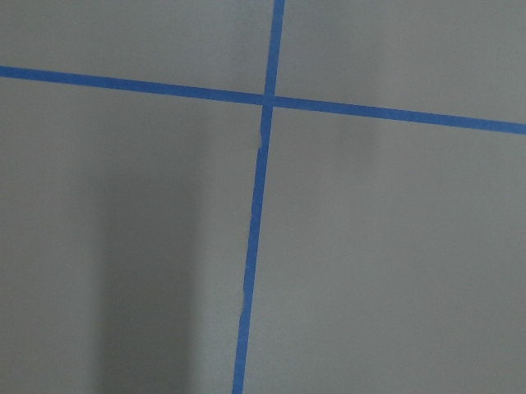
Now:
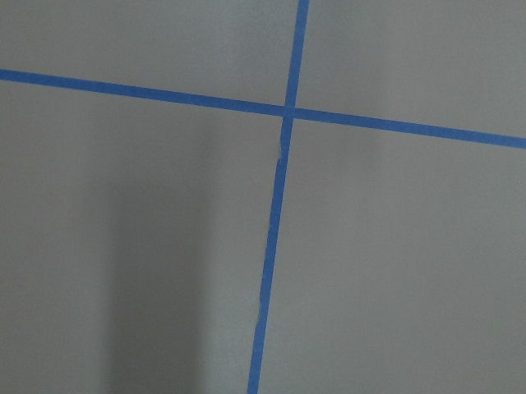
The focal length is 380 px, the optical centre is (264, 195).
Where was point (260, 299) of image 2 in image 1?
[244, 289]
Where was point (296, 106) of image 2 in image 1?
[275, 94]
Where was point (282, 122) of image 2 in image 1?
[262, 111]
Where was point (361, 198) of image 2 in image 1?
[343, 185]
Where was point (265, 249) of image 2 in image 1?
[247, 240]
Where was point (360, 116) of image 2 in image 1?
[340, 103]
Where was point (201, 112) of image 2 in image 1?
[180, 103]
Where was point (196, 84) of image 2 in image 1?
[174, 74]
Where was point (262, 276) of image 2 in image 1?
[246, 266]
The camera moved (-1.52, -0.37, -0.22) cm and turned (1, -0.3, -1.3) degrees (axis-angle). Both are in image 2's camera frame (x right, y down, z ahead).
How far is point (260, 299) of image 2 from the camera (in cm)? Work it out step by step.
In image 1: (244, 289)
Lens distortion: small
Corrected for the turn = (244, 289) rotated by (-1, 0.3, 1.3) degrees = (244, 296)
Shift in x = 244 - 260 = -16 px
Pixels from centre = 244 - 264 = -20 px
Depth = (focal length * move right - pixels from centre * move ahead) / shift = (380 * (-1.52) - (-20) * (-0.22)) / (-16) = (-577.6 - 4.4) / (-16) = -582 / (-16) = 36.4 cm
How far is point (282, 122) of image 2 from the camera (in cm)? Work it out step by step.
In image 1: (262, 111)
Lens distortion: small
Corrected for the turn = (262, 111) rotated by (-1, 0.3, 1.3) degrees = (266, 118)
Shift in x = 266 - 282 = -16 px
Pixels from centre = 266 - 264 = 2 px
Depth = (focal length * move right - pixels from centre * move ahead) / shift = (380 * (-1.52) - 2 * (-0.22)) / (-16) = (-577.6 - (-0.44)) / (-16) = -577.16 / (-16) = 36.1 cm
